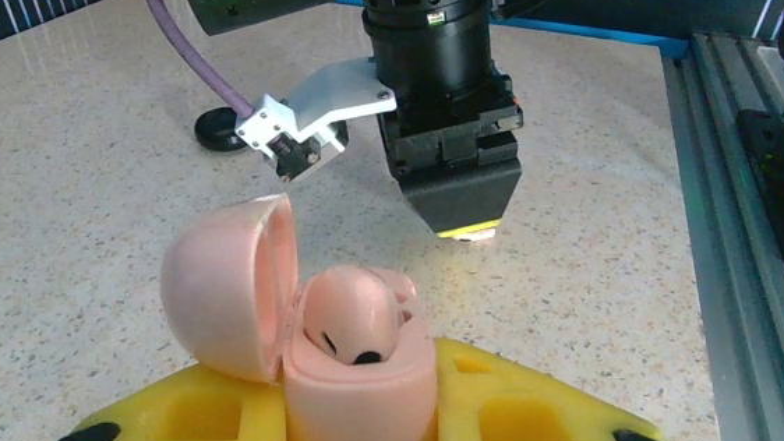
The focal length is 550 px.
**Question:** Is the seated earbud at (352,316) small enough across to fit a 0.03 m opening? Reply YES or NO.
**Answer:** YES

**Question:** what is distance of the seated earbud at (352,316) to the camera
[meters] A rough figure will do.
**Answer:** Depth: 0.07 m.

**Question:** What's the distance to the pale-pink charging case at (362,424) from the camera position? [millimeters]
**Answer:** Its depth is about 62 mm.

